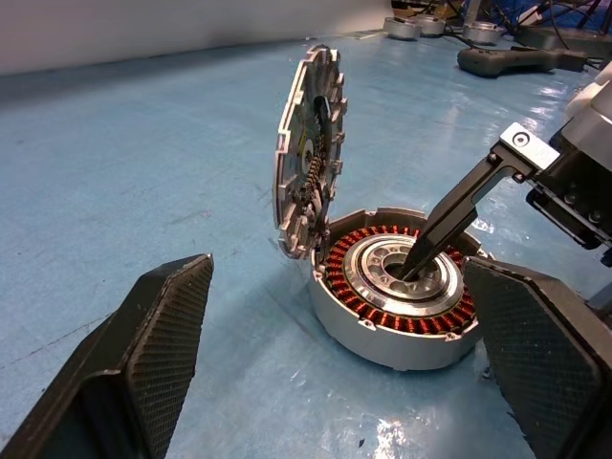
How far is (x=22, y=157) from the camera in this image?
31.5 centimetres

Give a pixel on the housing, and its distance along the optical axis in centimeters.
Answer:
[397, 298], 17.5 centimeters

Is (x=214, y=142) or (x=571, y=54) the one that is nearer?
(x=214, y=142)

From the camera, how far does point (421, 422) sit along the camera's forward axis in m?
0.155

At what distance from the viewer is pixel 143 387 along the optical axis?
2.53 inches

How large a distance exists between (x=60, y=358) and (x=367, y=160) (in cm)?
28.6

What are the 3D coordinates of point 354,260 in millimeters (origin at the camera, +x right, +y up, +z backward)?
(25, -15, -194)

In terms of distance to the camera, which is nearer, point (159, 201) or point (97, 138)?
point (159, 201)

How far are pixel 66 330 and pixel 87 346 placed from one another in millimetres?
143

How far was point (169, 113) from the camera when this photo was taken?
42.3cm

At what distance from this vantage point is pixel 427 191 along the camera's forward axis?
0.318 metres

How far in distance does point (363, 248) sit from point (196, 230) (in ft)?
0.378

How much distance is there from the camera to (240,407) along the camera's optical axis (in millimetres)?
155

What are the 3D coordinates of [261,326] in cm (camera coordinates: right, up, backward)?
(-2.3, -4.8, -19.0)

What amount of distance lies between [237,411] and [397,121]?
39.3 centimetres

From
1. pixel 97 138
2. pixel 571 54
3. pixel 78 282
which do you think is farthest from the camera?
pixel 571 54

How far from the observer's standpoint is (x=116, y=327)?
0.066 meters

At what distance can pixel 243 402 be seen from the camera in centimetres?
15.7
